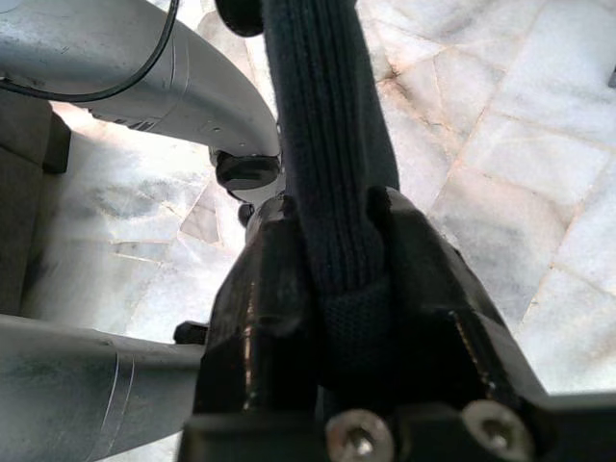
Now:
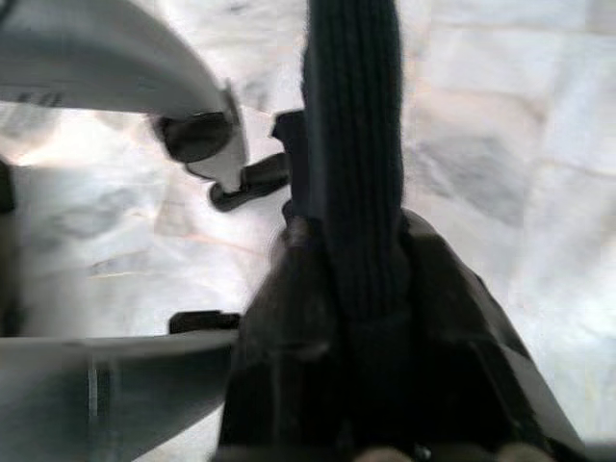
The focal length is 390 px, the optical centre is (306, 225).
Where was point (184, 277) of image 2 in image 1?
[196, 278]
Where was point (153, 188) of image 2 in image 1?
[190, 188]
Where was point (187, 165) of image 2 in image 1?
[229, 190]
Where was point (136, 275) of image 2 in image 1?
[153, 264]
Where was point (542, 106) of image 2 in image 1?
[570, 214]
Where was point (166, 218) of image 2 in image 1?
[195, 220]
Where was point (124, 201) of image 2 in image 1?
[162, 193]
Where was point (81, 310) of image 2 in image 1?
[95, 281]
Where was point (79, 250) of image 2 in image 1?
[109, 226]
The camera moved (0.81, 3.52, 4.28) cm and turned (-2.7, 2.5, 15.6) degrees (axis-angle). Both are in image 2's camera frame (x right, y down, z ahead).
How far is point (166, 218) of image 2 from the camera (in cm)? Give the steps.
In image 1: (195, 220)
Lens distortion: small
Without the rotation = (195, 220) rotated by (2.7, -2.5, -15.6) degrees = (177, 234)
Parallax in y = 234 - 218 = 16 px
Pixels from centre = 234 - 225 = 9 px
Depth = (focal length × move down - pixels from centre × move ahead) / parallax = (390 × 3.52 - 9 × 4.28) / 16 = (1372.8 - 38.52) / 16 = 1334.28 / 16 = 83.4 cm
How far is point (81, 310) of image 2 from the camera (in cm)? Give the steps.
In image 1: (95, 281)
Lens distortion: small
Without the rotation = (95, 281) rotated by (2.7, -2.5, -15.6) degrees = (96, 321)
Parallax in x = 96 - 81 = 15 px
Pixels from centre = 96 - 306 = -210 px
Depth = (focal length × move right - pixels from centre × move ahead) / parallax = (390 × 0.81 - (-210) × 4.28) / 15 = (315.9 - (-898.8)) / 15 = 1214.7 / 15 = 81.0 cm
